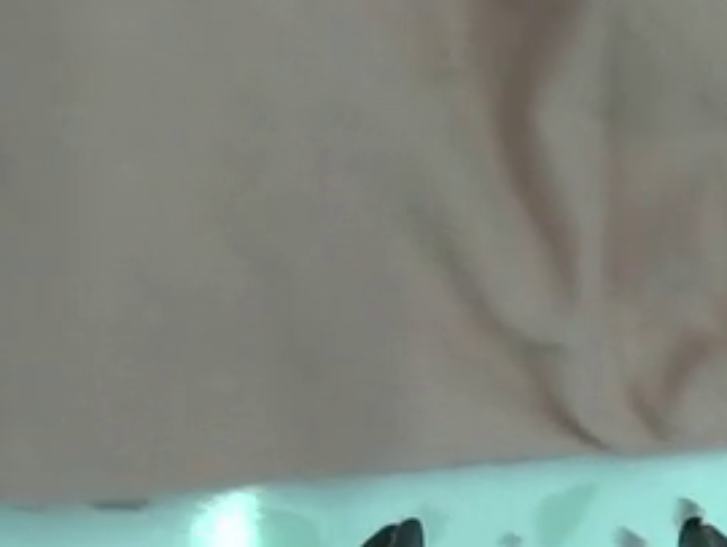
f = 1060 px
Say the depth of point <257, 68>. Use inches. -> 10.2 in.
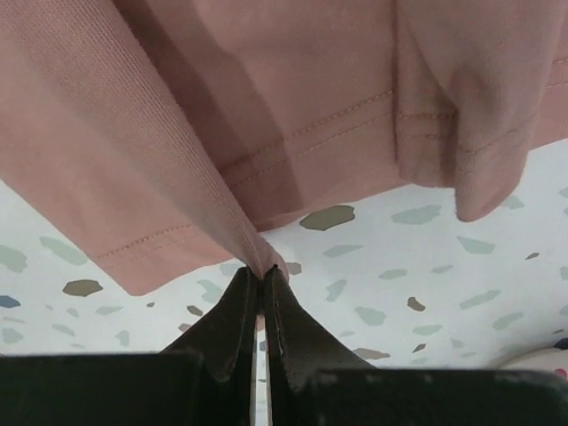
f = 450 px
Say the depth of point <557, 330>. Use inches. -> 9.0 in.
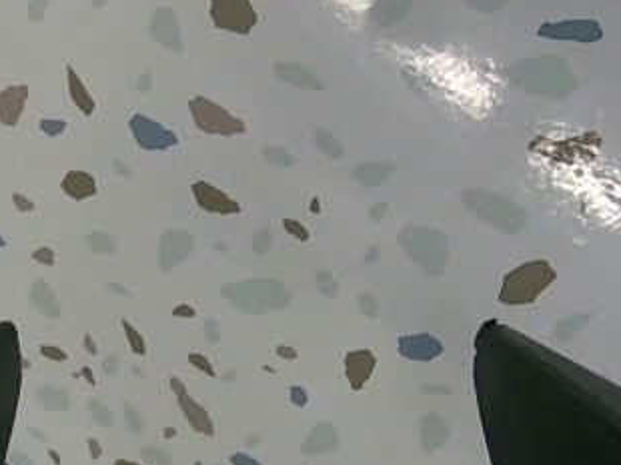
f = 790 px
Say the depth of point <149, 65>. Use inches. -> 10.5 in.
